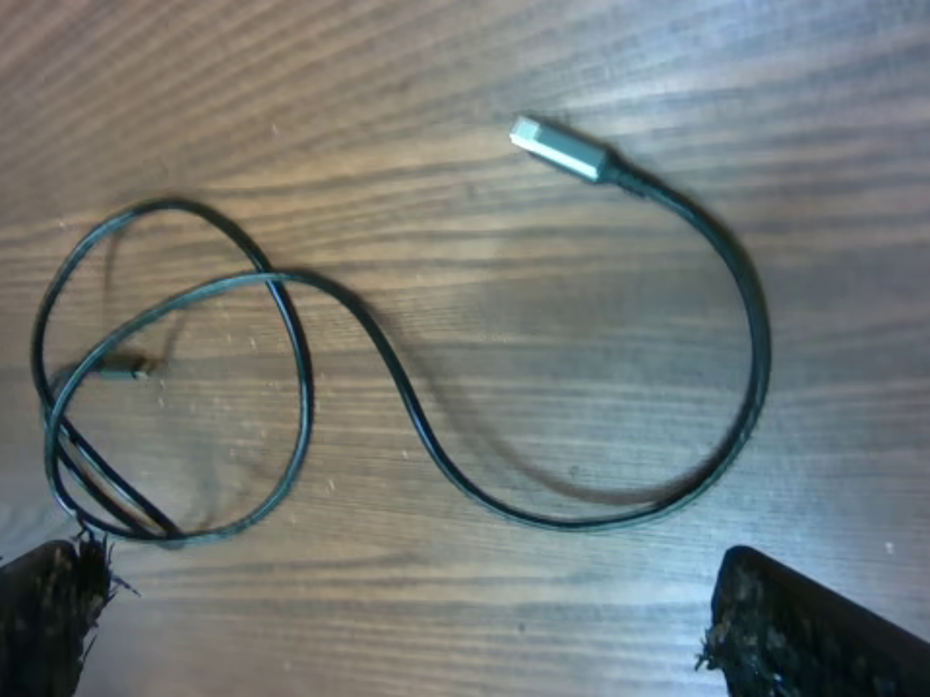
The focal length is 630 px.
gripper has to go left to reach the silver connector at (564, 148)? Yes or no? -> no
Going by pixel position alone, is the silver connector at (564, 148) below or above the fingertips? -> The silver connector at (564, 148) appears above the fingertips in the photo.
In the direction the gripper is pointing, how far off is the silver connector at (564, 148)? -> About 0.115m along the axis.
